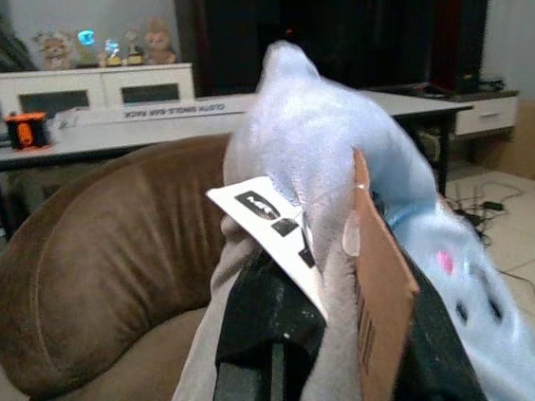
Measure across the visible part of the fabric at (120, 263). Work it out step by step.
Real size ≈ 33.8 cm
Edges: (70, 186), (160, 323)
Size in pixels = sqrt((160 - 70)^2 + (323 - 186)^2) = 164 px
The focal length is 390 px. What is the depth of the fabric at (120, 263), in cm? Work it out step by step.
Distance = focal length * real size / size in pixels = 390 * 33.8 / 164 = 80.4 cm
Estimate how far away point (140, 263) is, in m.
0.778
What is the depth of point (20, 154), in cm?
90.4
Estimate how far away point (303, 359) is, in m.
0.063
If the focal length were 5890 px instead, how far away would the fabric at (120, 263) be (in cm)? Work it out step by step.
Distance = focal length * real size / size in pixels = 5890 * 33.8 / 164 = 1213.9 cm
